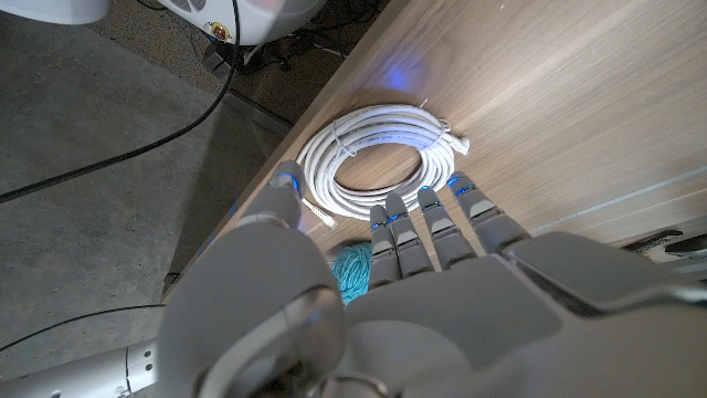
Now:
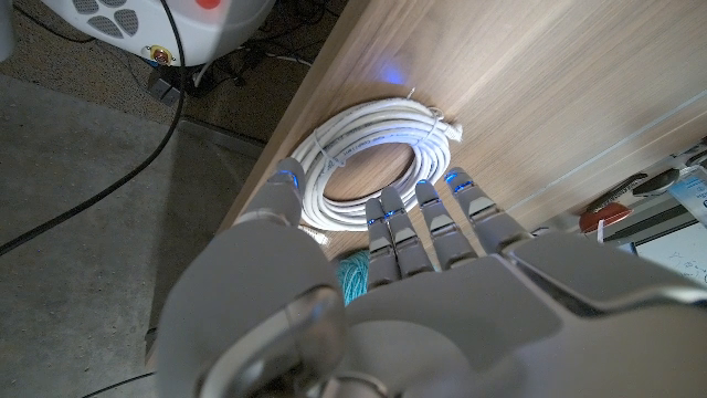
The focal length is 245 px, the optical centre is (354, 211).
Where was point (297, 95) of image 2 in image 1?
[325, 88]
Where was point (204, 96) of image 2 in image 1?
[251, 75]
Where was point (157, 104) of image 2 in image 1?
[209, 75]
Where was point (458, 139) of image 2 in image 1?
[464, 153]
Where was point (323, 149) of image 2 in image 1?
[337, 138]
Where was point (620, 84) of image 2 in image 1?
[639, 130]
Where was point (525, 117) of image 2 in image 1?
[536, 145]
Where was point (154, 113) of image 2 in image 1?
[204, 82]
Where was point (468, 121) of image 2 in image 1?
[478, 138]
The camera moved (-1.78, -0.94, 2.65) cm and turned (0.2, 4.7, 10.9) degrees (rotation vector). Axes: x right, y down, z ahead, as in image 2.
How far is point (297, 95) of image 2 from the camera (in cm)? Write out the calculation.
In image 1: (325, 88)
Lens distortion: small, but non-square pixels can throw off triangulation
Depth by eye ~ 17.8 cm
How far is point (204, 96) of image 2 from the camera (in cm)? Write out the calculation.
In image 1: (251, 75)
Lens distortion: small, but non-square pixels can throw off triangulation
Depth by eye ~ 102.0 cm
